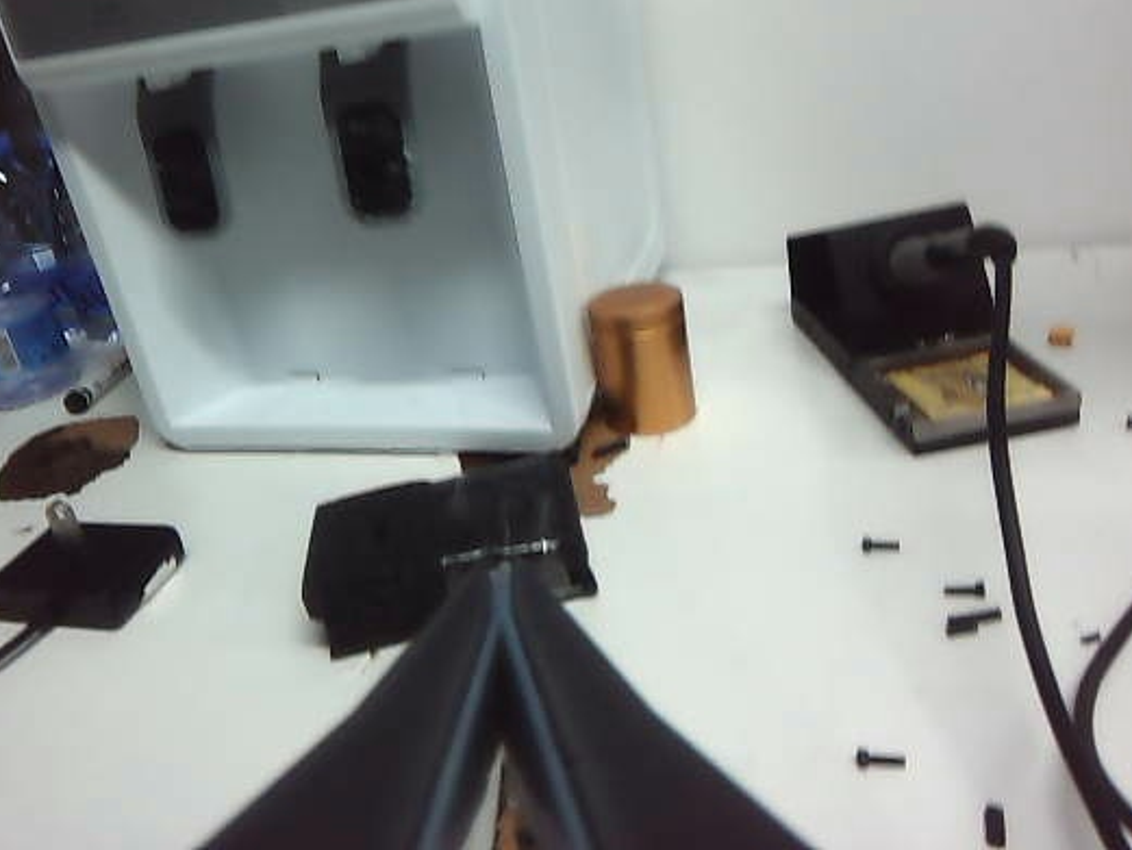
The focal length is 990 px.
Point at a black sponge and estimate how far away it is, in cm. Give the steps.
Pixel: (429, 555)
Edge pixels: (303, 587), (578, 522)
Span in pixels = sqrt((578 - 303)^2 + (587 - 522)^2) = 283 px
Actual span: about 10.6 cm
Distance = focal length * actual span / span in pixels = 990 * 10.6 / 283 = 37.1 cm
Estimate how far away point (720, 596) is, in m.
0.357
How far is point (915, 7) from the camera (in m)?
0.553
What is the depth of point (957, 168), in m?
0.584
